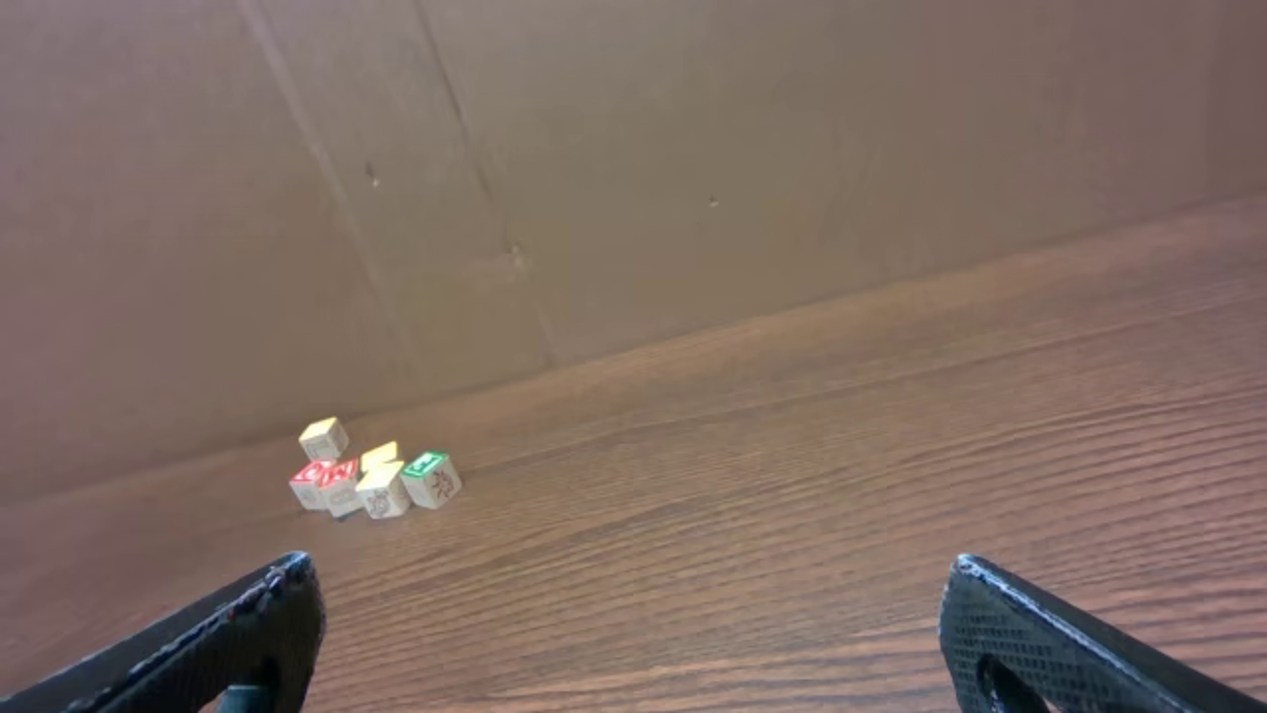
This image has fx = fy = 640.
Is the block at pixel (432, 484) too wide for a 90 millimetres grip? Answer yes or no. no
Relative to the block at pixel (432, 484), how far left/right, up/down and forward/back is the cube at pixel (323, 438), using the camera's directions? left by 141 millimetres, up by 18 millimetres, forward by 124 millimetres
